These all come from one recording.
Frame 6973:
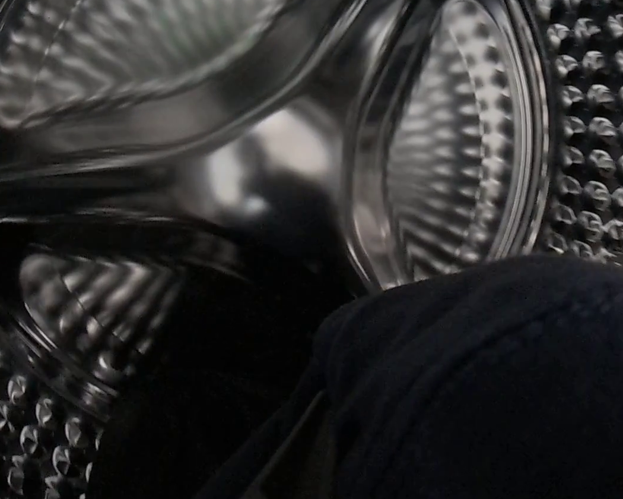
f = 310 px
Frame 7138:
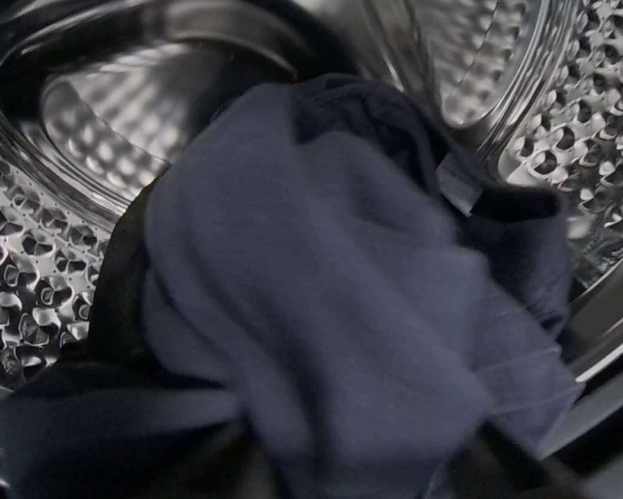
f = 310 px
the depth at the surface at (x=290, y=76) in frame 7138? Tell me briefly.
It's roughly 7.4 in from the lens.
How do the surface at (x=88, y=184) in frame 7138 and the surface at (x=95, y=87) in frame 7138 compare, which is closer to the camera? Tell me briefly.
The surface at (x=95, y=87) in frame 7138 is in front.
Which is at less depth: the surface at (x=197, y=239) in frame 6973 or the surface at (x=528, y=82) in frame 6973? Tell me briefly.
That would be the surface at (x=197, y=239) in frame 6973.
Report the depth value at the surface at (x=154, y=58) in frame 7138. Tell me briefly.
That's 6.6 in.
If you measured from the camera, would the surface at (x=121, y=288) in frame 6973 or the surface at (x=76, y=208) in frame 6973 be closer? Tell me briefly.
the surface at (x=76, y=208) in frame 6973
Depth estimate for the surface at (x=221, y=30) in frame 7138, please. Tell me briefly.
6.4 in or so.
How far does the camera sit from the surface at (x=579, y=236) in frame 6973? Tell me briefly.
About 8.2 in from the camera.
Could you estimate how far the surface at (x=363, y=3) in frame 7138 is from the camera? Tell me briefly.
It's 6.2 in away.
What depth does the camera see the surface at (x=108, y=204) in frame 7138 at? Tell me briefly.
The surface at (x=108, y=204) in frame 7138 sits about 9.3 in away.
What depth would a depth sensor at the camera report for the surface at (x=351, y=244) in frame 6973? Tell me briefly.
The camera is 7.6 in from the surface at (x=351, y=244) in frame 6973.
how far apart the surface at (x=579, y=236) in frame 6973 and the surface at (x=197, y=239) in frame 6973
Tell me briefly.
Looks like 11.9 in.
